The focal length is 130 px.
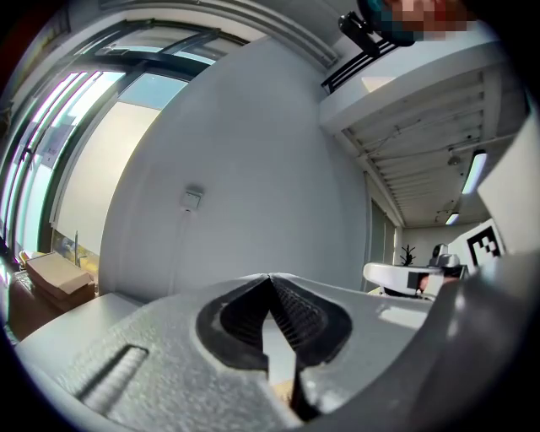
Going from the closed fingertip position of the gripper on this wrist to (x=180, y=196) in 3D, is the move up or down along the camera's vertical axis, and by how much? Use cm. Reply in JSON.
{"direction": "up", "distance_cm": 13.3}

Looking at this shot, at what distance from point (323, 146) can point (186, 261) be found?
1398 millimetres

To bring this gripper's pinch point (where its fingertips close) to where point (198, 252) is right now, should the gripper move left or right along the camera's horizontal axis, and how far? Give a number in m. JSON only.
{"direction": "left", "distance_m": 0.333}

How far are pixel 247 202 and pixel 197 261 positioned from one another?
39.1 centimetres

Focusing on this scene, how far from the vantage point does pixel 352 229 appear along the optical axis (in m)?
1.222

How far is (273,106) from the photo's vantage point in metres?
0.842

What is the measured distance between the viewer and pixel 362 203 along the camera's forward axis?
145.1 cm

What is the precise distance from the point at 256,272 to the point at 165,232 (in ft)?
1.601

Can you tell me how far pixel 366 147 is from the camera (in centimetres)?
143.6

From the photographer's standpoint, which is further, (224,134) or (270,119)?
(270,119)

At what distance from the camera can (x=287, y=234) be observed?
0.781 meters

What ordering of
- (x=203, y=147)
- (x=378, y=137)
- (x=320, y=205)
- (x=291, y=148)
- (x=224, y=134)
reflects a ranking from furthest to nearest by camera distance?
(x=378, y=137) > (x=320, y=205) > (x=291, y=148) > (x=224, y=134) > (x=203, y=147)

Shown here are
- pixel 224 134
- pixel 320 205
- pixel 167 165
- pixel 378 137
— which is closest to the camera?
pixel 167 165

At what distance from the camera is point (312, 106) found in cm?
113.2

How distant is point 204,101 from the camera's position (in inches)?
22.78

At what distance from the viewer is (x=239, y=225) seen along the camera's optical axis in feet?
2.102

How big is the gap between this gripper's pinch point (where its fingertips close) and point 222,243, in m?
0.542

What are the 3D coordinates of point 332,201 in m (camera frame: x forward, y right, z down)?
(1.063, 0.569, -0.110)

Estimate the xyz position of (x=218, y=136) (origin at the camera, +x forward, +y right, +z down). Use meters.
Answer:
(0.619, -0.284, -0.432)

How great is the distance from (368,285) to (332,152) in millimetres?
2449

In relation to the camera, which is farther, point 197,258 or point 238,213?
point 238,213

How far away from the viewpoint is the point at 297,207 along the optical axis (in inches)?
33.17

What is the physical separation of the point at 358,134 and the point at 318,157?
0.947 metres

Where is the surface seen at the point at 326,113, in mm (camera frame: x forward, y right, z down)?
(1063, 607, -1052)

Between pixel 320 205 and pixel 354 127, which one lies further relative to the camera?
pixel 354 127

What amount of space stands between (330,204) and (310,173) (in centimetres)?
33.1

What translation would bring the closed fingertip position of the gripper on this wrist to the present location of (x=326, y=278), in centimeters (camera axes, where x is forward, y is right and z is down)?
(82.5, 46.4, 48.9)
